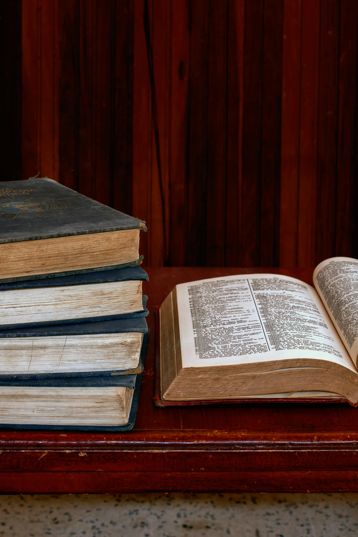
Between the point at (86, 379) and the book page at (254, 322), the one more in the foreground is the point at (86, 379).
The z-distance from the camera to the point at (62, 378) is seventy centimetres.
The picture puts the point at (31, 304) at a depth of sixty-nine centimetres.
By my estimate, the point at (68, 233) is sixty-nine centimetres from the camera.
